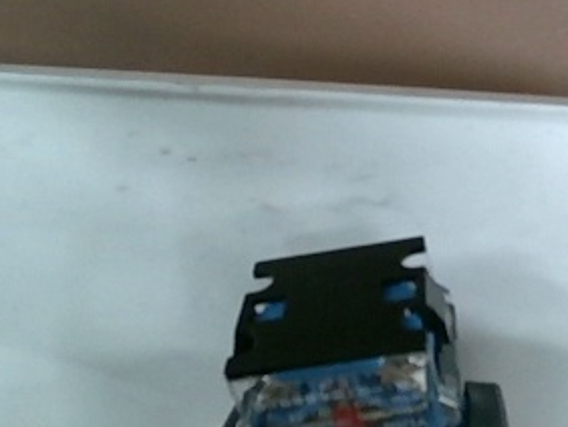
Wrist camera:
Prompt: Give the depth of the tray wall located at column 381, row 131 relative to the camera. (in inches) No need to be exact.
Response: 8 inches

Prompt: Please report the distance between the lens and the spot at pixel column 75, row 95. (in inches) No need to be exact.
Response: 9 inches

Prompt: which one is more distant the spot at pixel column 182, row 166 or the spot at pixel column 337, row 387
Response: the spot at pixel column 182, row 166

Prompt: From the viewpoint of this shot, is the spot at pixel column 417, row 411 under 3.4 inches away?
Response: no

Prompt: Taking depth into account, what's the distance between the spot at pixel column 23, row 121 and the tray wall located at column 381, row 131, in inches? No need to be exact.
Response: 4 inches

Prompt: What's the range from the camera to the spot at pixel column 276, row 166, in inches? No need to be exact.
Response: 8 inches

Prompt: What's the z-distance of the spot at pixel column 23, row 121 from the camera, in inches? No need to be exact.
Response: 9 inches

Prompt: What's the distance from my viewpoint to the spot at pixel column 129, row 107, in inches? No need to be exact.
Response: 9 inches

